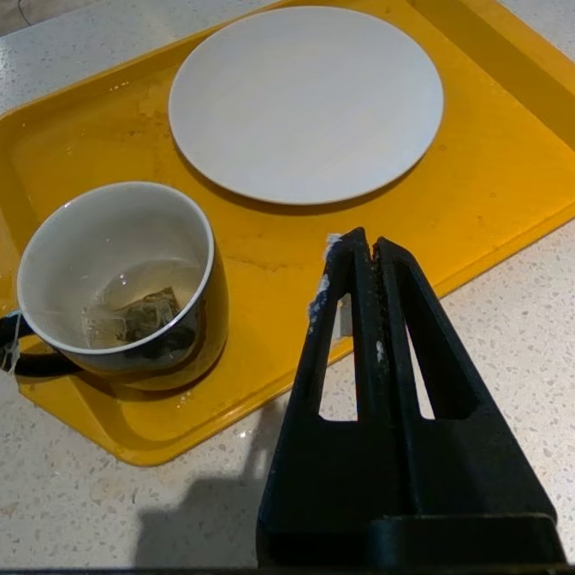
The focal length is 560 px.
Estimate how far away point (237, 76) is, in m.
0.43
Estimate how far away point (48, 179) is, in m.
0.40
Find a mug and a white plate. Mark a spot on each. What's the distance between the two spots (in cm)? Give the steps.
Mug: pixel (126, 240), depth ≈ 29.8 cm
White plate: pixel (308, 90), depth ≈ 43.1 cm
Offset in the image plane ≈ 15.5 cm
Depth offset = 43.1 - 29.8 = 13.3 cm
Distance = sqrt(offset in the image plane^2 + depth offset^2) = sqrt(15.5^2 + 13.3^2) = 20.4 cm
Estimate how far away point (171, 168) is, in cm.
40.5
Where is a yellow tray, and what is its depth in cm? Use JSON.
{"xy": [518, 167], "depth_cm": 40.4}
